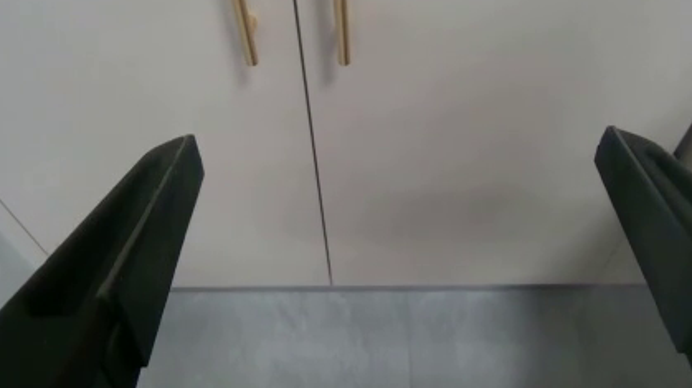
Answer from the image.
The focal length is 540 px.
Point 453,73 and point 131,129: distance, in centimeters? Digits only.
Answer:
33.0
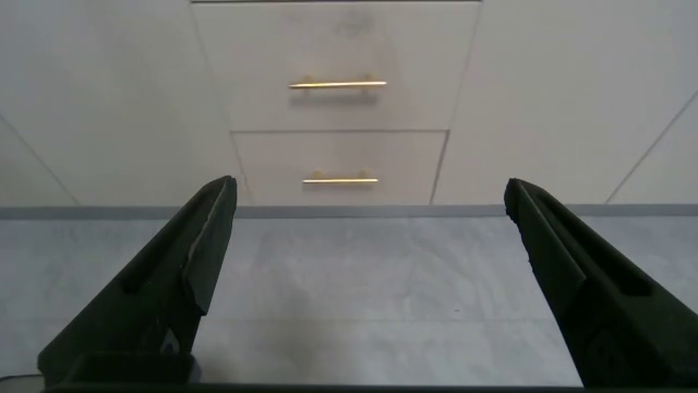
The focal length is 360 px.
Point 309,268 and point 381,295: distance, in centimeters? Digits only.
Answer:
17.1
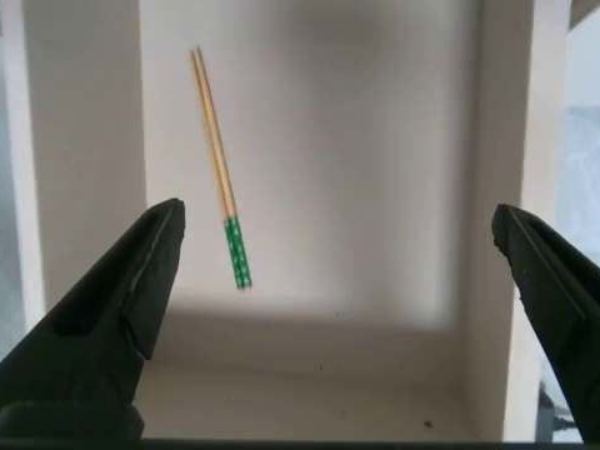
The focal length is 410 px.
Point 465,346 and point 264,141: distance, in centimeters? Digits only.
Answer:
28.3
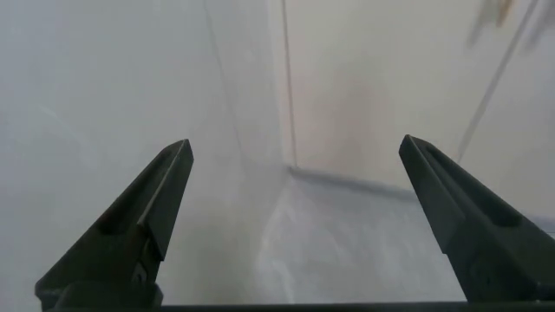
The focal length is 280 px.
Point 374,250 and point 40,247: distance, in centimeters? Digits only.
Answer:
72.5
